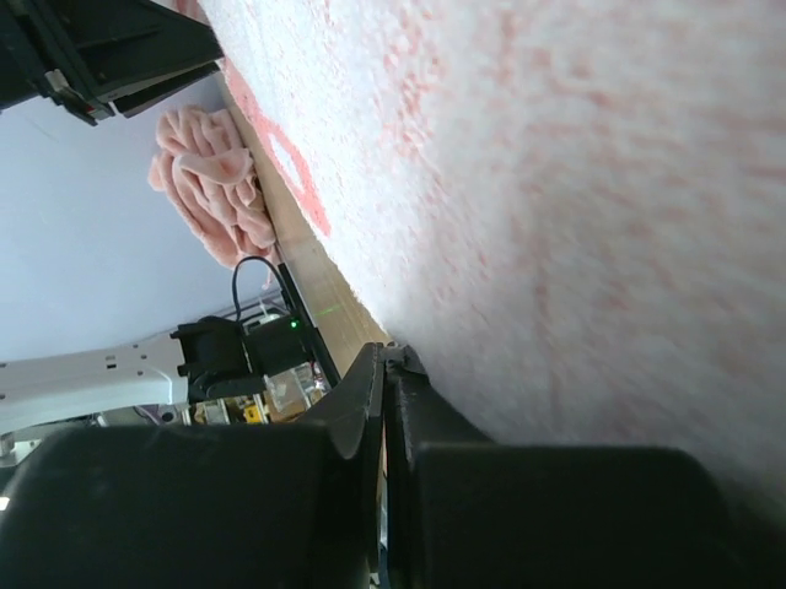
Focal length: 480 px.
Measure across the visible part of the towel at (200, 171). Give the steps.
Physical size ≈ 20.8 cm
Opposite edges: (182, 108), (229, 266)
Size in pixels = √((229 - 182)² + (266 - 108)²) = 165 px
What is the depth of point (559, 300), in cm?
6.1
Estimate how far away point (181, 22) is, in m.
0.27
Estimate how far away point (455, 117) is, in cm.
6.4
